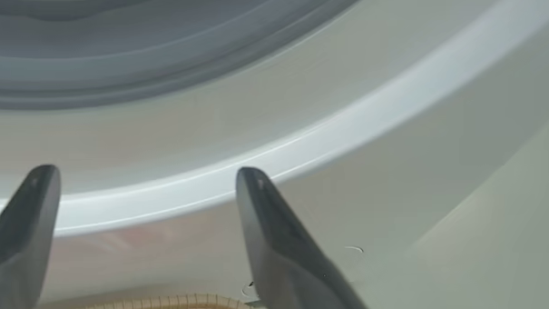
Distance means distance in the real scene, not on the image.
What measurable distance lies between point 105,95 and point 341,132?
12.4cm

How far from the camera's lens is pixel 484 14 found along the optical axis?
229mm

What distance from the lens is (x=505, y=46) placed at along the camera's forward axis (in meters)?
0.240

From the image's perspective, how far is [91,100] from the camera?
0.193m

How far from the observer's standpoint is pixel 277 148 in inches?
9.85

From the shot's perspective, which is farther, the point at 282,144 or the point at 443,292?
the point at 443,292

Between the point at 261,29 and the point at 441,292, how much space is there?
431 millimetres

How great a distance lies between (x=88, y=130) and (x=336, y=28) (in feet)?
0.416

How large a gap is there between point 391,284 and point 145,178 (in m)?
0.360

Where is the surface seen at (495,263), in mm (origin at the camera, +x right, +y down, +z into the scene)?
(235, 117, 588)

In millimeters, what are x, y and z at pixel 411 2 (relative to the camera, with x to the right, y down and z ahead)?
(59, -68, 215)

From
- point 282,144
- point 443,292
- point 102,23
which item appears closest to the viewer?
point 102,23

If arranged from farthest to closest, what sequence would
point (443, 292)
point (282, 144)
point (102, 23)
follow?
point (443, 292) > point (282, 144) > point (102, 23)

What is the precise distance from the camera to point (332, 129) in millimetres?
250

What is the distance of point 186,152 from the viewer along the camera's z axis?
244 mm

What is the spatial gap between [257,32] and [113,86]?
0.221ft

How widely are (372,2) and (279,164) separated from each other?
93mm

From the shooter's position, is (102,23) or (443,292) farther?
(443,292)

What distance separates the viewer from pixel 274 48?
210 mm

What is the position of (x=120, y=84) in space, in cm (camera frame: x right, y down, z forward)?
(-6.7, -3.0, 19.1)

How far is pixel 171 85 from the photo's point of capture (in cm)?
20.5

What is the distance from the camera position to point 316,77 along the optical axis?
0.782ft
